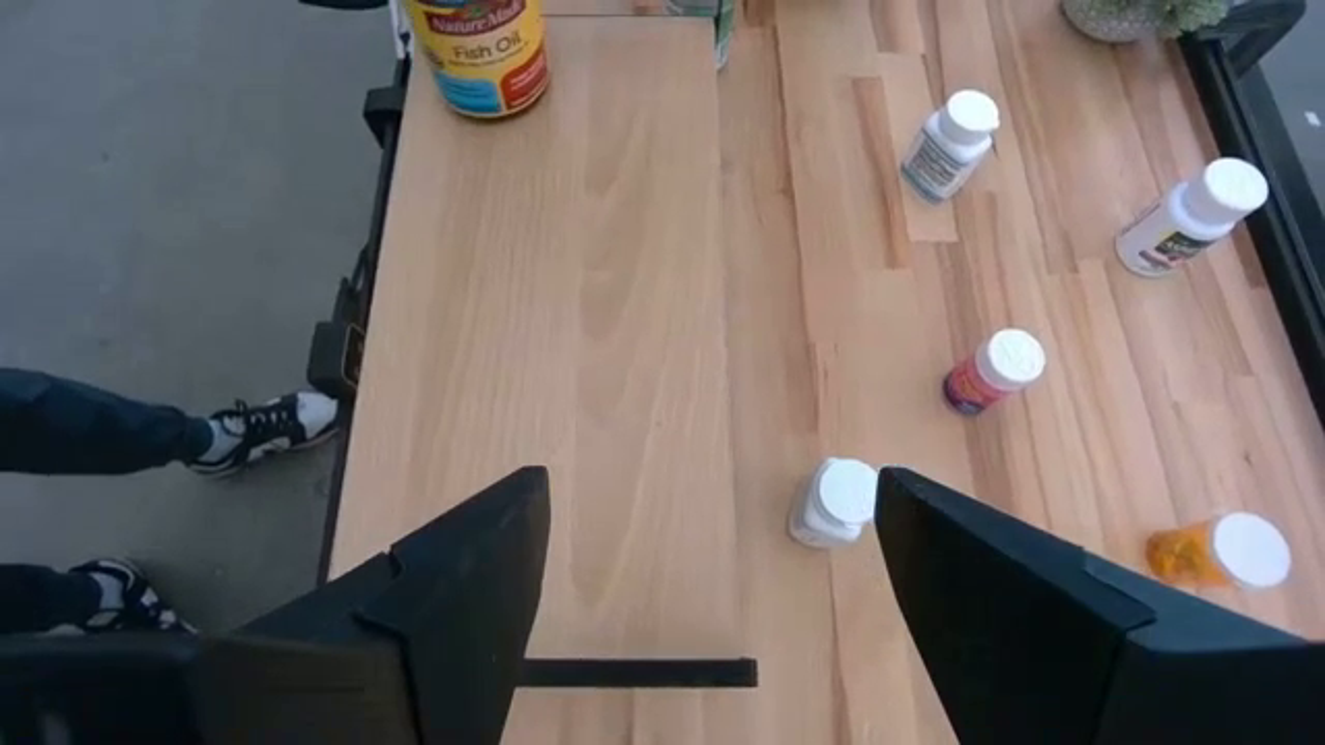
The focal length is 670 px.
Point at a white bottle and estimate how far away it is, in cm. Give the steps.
Position in the image: (1212, 199)
Endpoints: (1172, 188), (1210, 245)
Apparent size = sqrt((1210 - 1172)**2 + (245 - 188)**2) = 69 px
Physical size ~ 5.1 cm
Distance from the camera = focal length * physical size / apparent size = 670 * 5.1 / 69 = 49.5 cm
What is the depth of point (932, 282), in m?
0.546
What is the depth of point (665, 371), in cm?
35.5
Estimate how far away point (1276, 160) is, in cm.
57.5
